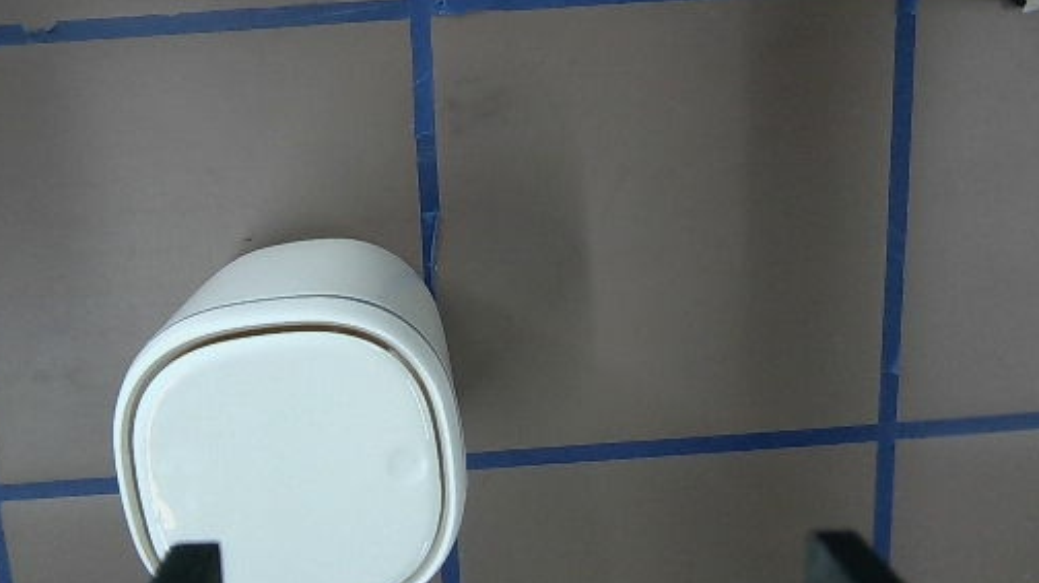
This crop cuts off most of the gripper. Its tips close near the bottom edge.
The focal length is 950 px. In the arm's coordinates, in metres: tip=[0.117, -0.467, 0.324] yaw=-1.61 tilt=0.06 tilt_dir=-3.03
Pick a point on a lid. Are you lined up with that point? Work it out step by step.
Lid: at (283, 443)
Going straight down, the gripper lands at: (457, 230)
Gap right in the image ≈ -0.068 m
Gap up in the image ≈ -0.054 m
Image right, in the arm's axes = (cos(yaw), sin(yaw)) = (cos(-1.61), sin(-1.61)) = (-0.039, -0.999)
Image up, in the arm's axes = (-sin(yaw), cos(yaw)) = (0.999, -0.039)
Move = gap right * image right + gap up * image up = -0.068 * (-0.039, -0.999) + (-0.054) * (0.999, -0.039) = (-0.051, 0.070) m
Goal = tip + move = (0.117, -0.467) + (-0.051, 0.070) = (0.066, -0.397) m
Length of the move = sqrt((-0.051)^2 + 0.070^2) = 0.087 m
Lined up (within 0.02 m)? 0.087 >= 0.02, so no
